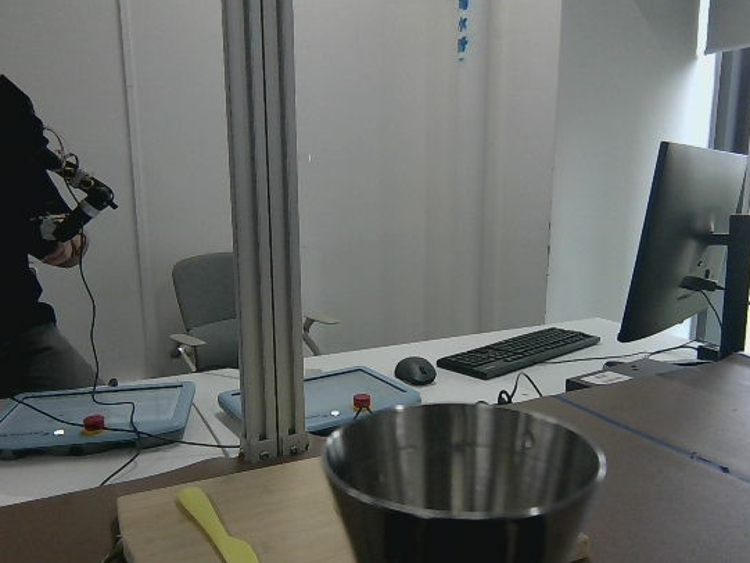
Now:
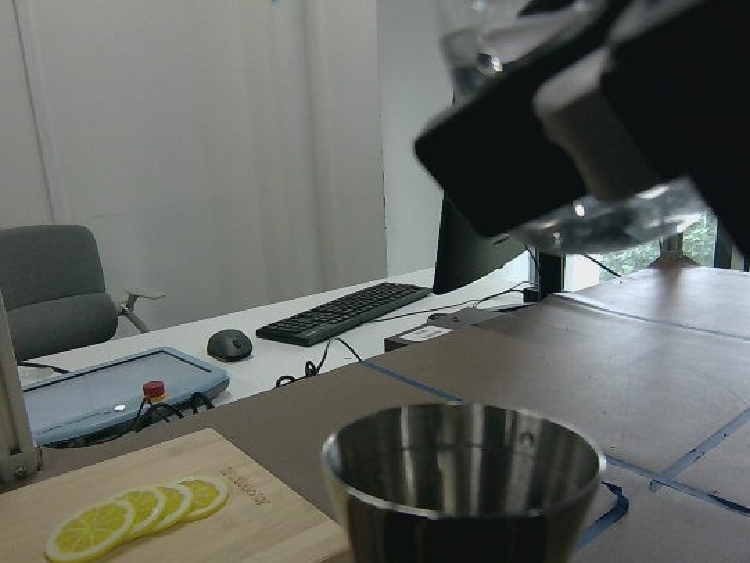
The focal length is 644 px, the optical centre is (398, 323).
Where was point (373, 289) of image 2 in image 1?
[543, 332]
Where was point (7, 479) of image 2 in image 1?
[284, 453]
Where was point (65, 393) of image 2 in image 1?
hidden
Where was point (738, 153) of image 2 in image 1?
out of view
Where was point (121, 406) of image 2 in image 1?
[336, 412]
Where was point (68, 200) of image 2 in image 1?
hidden
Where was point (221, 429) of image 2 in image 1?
hidden
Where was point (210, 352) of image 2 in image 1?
[397, 376]
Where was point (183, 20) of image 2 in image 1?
[377, 76]
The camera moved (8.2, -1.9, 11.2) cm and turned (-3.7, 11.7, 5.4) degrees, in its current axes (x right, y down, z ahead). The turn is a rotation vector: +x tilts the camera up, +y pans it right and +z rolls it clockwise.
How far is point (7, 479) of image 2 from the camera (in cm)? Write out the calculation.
In image 1: (284, 453)
Lens distortion: small
Without the rotation = (284, 453) rotated by (3.7, -11.7, -5.4) degrees = (155, 433)
Disparity in x = 155 − 7 = 148 px
Pixels from centre = 155 − 398 = -243 px
Depth = (focal length × move right − pixels from centre × move ahead) / disparity = (644 × 8.2 − (-243) × 11.2) / 148 = (5280.8 − (-2721.6)) / 148 = 8002.4 / 148 = 54.1 cm
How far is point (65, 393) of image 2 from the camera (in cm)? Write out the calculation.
In image 1: hidden, so can't triangulate
Estimated depth ≈ 94.6 cm
